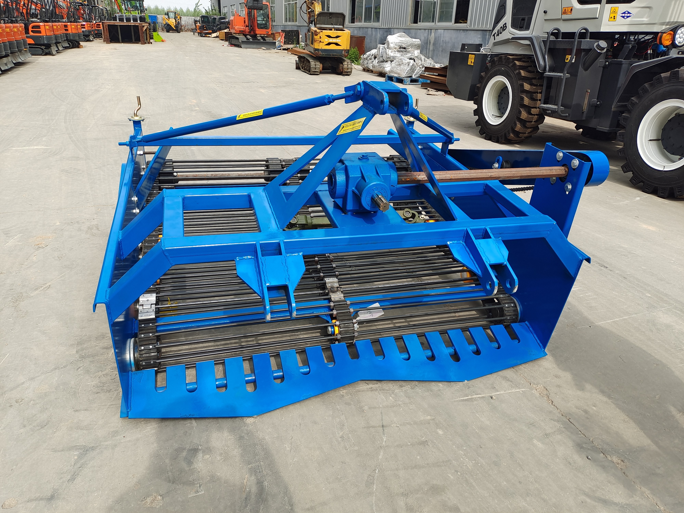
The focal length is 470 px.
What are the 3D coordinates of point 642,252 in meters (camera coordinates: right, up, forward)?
(2.52, 0.03, 3.93)

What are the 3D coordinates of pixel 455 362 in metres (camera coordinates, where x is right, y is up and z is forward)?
(0.59, -0.55, 2.44)

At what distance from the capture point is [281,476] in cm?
186

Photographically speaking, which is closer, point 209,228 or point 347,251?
point 347,251

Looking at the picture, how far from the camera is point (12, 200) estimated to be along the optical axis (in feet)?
14.3

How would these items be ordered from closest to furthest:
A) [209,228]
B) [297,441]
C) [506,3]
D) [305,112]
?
1. [297,441]
2. [209,228]
3. [506,3]
4. [305,112]

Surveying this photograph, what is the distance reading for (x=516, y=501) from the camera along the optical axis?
5.92ft

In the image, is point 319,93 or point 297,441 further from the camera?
point 319,93

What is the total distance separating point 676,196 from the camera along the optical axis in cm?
511

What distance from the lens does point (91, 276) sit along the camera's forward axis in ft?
10.5

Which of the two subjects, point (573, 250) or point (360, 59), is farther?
point (360, 59)

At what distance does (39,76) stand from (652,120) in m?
13.1

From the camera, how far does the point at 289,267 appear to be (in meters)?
1.92

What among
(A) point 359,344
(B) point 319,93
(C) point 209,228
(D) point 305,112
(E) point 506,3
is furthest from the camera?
(B) point 319,93

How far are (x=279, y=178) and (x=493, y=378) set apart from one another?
1506mm

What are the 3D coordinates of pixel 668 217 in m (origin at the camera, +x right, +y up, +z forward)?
(3.28, 0.39, 4.72)

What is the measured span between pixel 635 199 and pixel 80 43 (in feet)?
86.6

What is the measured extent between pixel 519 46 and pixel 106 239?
6.23 m

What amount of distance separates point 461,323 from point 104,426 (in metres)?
1.83

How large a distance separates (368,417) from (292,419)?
347 mm

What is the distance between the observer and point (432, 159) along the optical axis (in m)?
3.50

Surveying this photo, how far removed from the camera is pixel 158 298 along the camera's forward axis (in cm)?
244

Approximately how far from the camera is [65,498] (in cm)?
173
